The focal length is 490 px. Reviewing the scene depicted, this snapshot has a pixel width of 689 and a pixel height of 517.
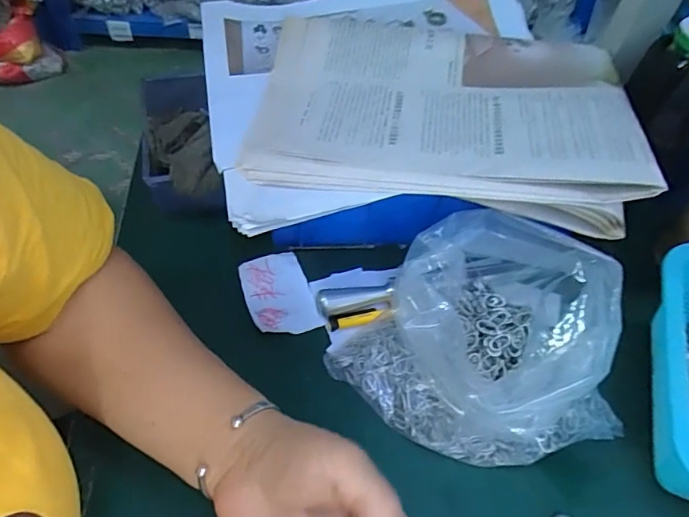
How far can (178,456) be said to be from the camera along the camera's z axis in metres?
0.260

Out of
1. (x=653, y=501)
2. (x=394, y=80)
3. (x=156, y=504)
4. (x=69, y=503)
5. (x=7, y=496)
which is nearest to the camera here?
(x=7, y=496)

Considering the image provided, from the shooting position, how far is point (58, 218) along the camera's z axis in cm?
24.3

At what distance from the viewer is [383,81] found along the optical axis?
40.4 cm

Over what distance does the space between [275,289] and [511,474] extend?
0.215 metres

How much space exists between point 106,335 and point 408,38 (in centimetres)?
35.0

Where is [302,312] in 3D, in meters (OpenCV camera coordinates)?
(-0.033, 0.043, 0.388)

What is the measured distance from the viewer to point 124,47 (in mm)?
2048

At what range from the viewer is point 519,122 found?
369 mm

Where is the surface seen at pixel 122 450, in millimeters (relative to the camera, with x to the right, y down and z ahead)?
(-148, 127, 318)

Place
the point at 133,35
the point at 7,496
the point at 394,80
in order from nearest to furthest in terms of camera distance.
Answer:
the point at 7,496
the point at 394,80
the point at 133,35

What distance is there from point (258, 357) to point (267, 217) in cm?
14.7

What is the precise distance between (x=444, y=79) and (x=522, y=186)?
12.6 cm

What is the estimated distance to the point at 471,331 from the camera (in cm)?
35.1

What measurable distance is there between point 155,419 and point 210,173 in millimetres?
194

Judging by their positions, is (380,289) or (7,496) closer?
(7,496)

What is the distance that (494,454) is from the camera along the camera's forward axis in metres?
0.327

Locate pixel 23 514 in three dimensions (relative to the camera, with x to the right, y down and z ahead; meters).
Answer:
(-0.127, 0.101, 0.188)

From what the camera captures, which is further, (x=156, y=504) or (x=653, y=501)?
(x=653, y=501)

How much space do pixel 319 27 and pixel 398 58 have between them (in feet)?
0.273

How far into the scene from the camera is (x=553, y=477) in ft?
1.091

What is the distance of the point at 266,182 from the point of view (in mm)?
345

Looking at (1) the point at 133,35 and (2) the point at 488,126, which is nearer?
(2) the point at 488,126
